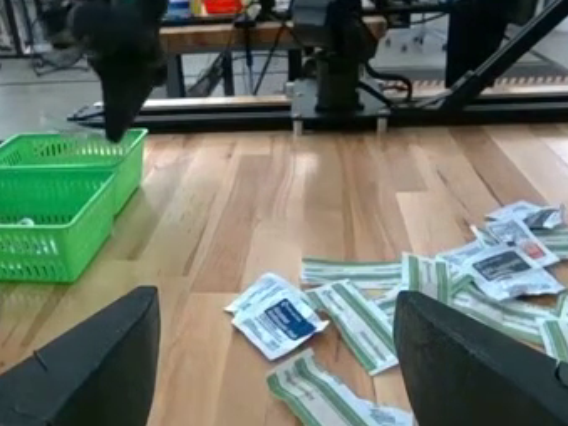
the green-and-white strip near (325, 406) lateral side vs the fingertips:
right
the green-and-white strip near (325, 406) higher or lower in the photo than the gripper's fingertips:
lower
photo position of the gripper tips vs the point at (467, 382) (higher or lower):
higher
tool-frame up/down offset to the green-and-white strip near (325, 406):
13.9 cm down
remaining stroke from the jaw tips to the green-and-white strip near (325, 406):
15.0 cm
